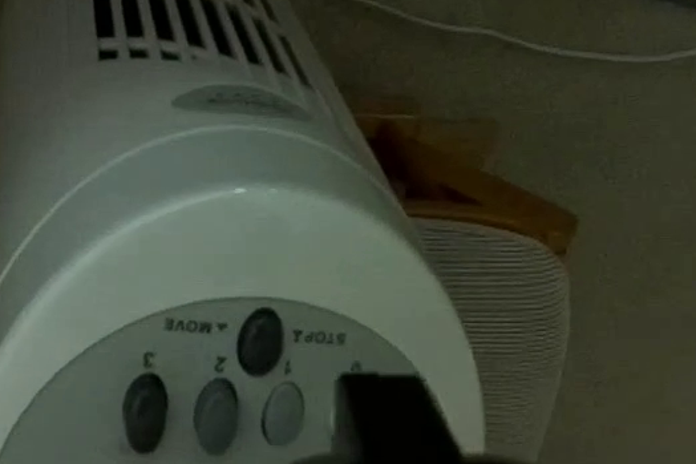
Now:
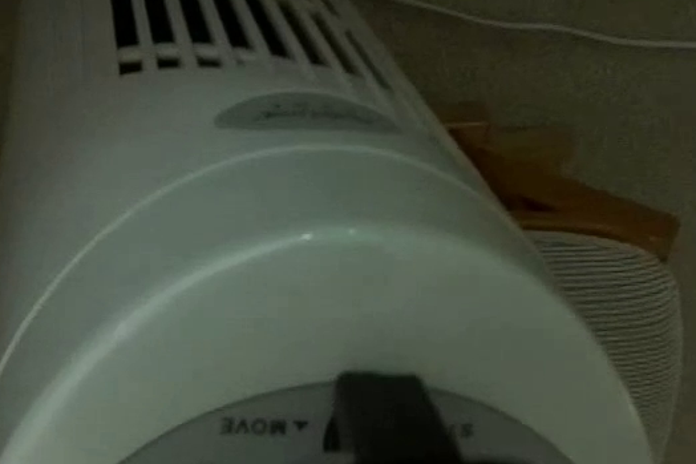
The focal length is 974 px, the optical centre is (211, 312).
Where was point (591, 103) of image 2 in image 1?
[514, 103]
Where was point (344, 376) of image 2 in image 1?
moved
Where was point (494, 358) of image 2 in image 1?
[390, 330]
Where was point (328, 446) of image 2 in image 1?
moved
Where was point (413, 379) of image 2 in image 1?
moved
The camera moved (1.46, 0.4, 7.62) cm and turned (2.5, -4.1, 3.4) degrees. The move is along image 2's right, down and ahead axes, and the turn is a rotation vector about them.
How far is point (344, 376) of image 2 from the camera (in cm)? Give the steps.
Same point in image 1: it moved, so can't triangulate
Estimated depth: about 16.6 cm
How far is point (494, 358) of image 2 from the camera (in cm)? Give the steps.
Same point in image 1: (390, 330)
Lens distortion: small
Without the rotation = (390, 330) rotated by (-2.5, 4.1, -3.4) degrees = (465, 360)
Shift in x = 465 - 494 = -29 px
Pixels from centre = 465 - 211 = 254 px
Depth = (focal length * move right - pixels from centre * move ahead) / shift = (974 * 1.46 - 254 * 7.62) / (-29) = (1422.04 - 1935.48) / (-29) = -513.44 / (-29) = 17.7 cm
